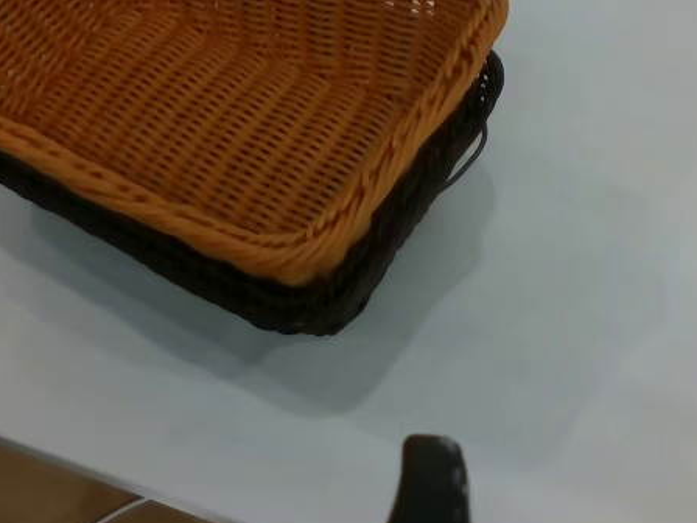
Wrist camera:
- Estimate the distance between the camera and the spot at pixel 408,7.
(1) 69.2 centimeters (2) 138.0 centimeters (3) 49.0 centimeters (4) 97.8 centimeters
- 3
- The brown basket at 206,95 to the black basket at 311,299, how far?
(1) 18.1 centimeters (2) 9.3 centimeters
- 1
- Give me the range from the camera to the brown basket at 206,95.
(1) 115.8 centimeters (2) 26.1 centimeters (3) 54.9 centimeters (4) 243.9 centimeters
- 3
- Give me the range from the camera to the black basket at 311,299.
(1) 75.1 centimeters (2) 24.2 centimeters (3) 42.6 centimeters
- 3
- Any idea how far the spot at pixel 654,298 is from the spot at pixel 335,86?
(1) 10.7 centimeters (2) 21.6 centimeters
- 2
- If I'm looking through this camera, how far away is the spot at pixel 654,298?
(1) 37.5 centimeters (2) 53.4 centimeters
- 2
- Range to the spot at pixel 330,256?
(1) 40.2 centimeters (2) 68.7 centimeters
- 1
